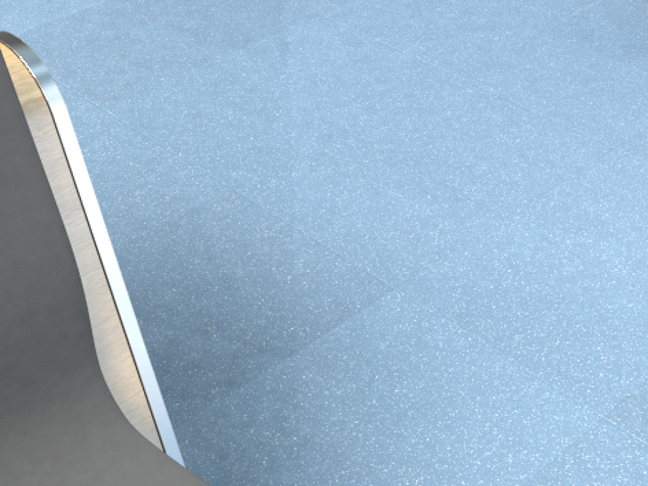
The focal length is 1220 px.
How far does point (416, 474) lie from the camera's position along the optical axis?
6.54 ft

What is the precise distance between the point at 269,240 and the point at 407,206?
31cm

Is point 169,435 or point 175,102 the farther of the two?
point 175,102

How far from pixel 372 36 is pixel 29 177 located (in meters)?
1.96

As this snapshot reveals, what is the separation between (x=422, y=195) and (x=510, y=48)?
74 centimetres

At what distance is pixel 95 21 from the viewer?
334cm

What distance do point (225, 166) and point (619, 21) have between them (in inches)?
49.9

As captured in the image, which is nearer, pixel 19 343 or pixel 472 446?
pixel 19 343

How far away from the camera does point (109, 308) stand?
159 centimetres

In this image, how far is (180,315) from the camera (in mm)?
2324

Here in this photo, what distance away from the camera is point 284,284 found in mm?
2393

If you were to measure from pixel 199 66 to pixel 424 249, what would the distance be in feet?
3.13

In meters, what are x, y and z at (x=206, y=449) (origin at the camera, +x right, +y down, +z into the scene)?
(-0.19, 0.34, 2.04)

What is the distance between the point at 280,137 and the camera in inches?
112

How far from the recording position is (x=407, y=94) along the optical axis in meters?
3.00

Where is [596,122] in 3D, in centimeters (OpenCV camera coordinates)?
(65, -29, 288)

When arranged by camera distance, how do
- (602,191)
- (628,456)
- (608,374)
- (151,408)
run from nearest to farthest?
(151,408), (628,456), (608,374), (602,191)

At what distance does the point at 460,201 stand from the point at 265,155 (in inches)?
18.4

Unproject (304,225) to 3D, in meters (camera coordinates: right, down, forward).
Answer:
(-0.04, -0.04, 2.55)

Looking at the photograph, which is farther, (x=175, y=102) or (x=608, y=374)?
(x=175, y=102)

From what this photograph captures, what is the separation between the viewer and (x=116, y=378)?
5.28 feet

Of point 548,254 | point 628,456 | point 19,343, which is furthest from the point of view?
point 548,254

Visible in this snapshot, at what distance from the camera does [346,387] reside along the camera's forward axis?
216 centimetres
